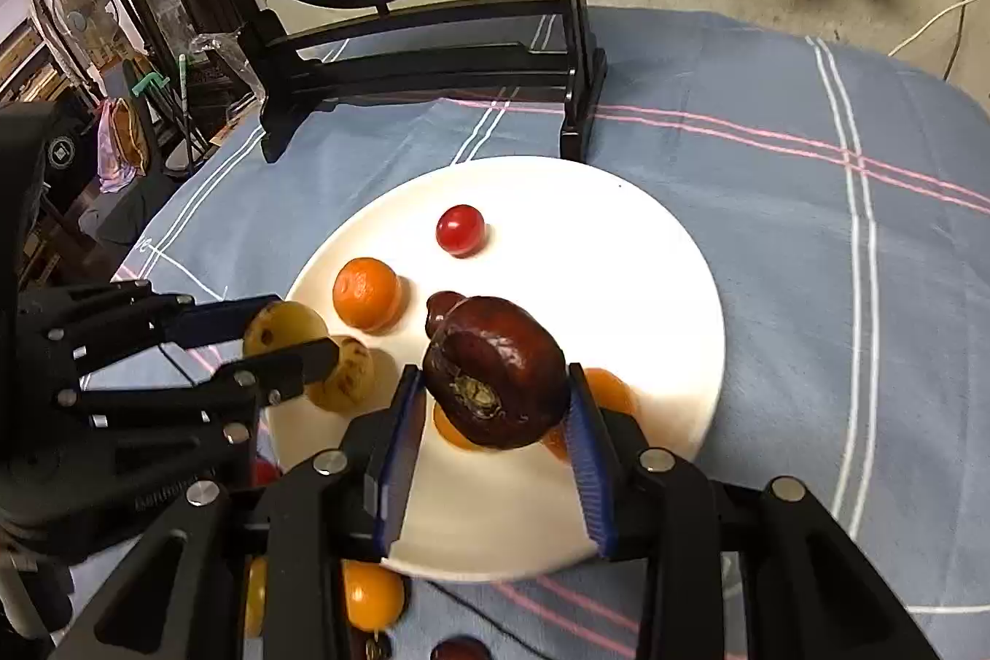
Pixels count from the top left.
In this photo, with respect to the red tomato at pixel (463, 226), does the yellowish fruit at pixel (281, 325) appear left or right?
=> left
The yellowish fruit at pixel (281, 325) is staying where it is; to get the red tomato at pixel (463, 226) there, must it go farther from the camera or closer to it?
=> closer
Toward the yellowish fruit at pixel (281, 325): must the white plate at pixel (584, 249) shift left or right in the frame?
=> left
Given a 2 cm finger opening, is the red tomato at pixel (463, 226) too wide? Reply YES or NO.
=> YES
